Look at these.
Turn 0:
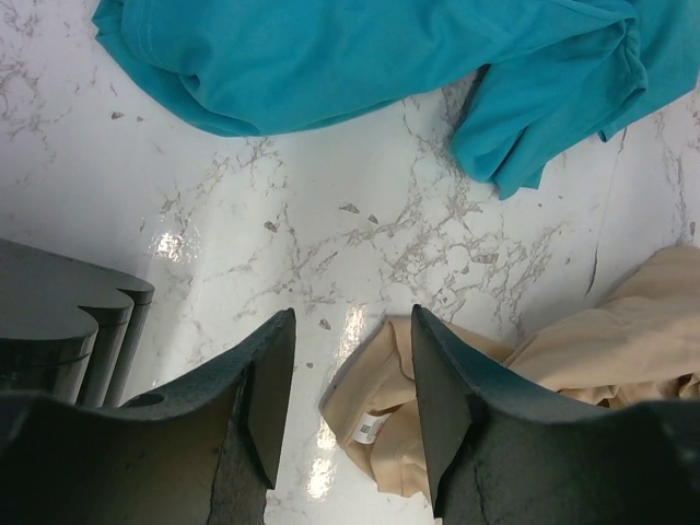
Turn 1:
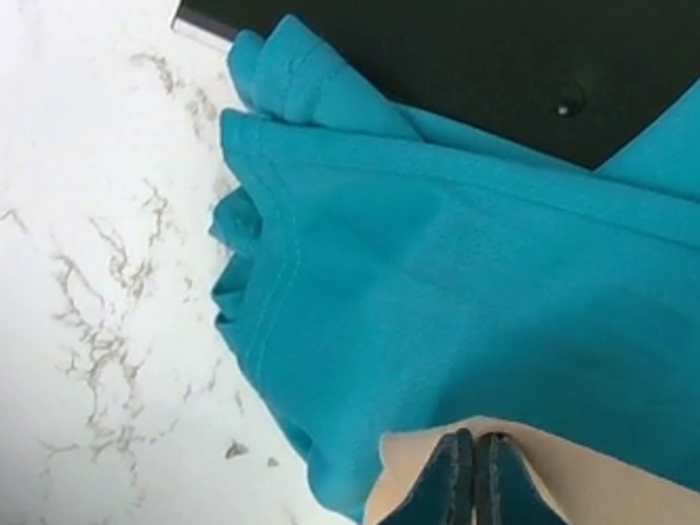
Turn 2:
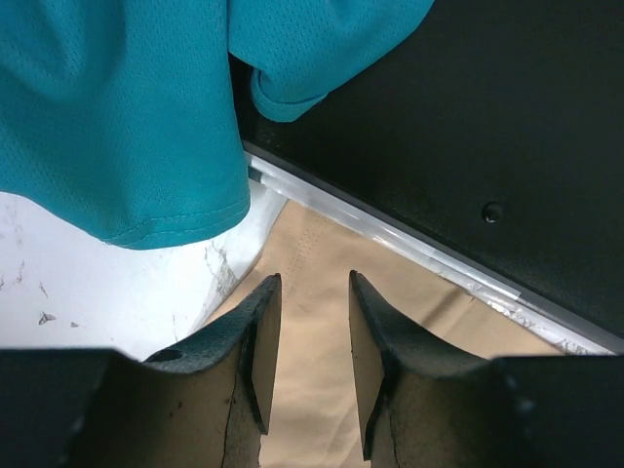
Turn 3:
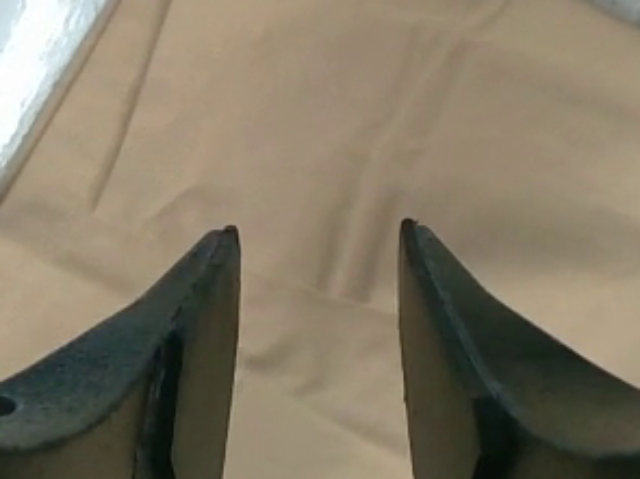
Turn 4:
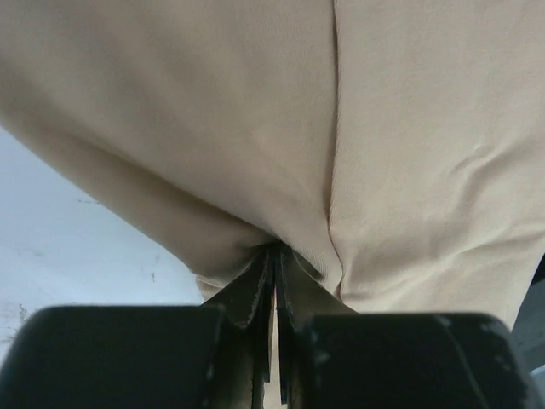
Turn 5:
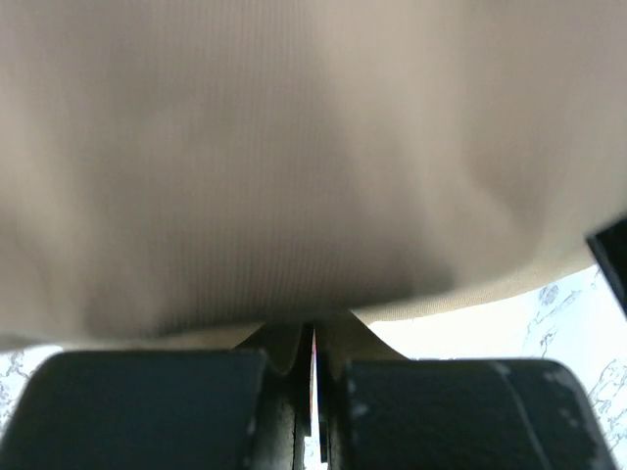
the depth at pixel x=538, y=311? approx. 20.7 cm
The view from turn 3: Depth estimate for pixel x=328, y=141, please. approx. 32.6 cm
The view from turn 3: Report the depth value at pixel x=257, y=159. approx. 32.3 cm
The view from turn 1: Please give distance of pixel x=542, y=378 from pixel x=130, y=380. approx. 18.0 cm
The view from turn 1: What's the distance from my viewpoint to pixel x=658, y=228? approx. 17.2 cm
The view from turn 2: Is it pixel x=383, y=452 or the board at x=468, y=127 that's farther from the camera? the board at x=468, y=127
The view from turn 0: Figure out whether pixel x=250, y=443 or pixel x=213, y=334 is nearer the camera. pixel x=250, y=443
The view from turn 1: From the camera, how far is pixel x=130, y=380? approx. 31.5 cm
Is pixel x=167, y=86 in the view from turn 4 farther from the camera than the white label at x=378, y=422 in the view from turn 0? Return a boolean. false
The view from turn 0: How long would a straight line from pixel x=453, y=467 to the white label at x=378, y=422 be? approx. 24.4 cm
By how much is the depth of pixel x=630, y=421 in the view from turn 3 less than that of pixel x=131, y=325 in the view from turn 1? 24.1 cm
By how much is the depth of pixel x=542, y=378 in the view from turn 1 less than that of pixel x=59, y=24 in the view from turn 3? 11.5 cm
